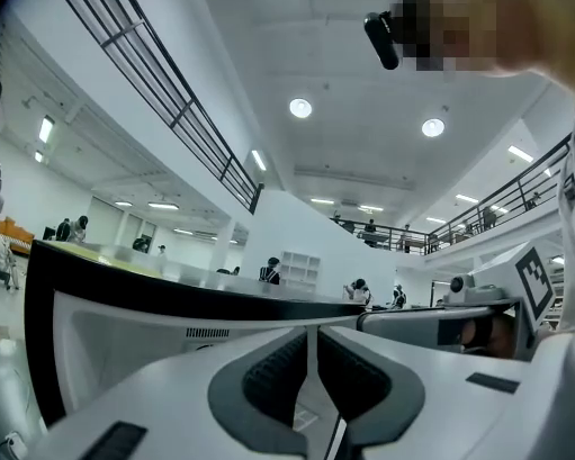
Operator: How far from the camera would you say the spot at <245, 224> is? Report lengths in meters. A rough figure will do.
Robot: Somewhere near 4.37 meters.
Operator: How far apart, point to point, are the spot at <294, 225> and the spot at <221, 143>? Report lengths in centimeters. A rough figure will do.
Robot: They're about 253 centimeters apart.
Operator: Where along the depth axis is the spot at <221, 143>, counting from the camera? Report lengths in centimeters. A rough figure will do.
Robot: Somewhere near 331 centimeters.
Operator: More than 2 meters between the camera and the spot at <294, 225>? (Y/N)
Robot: Y
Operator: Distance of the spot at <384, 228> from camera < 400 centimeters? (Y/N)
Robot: N
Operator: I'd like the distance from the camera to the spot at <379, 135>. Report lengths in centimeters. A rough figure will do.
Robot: Somewhere near 358 centimeters.
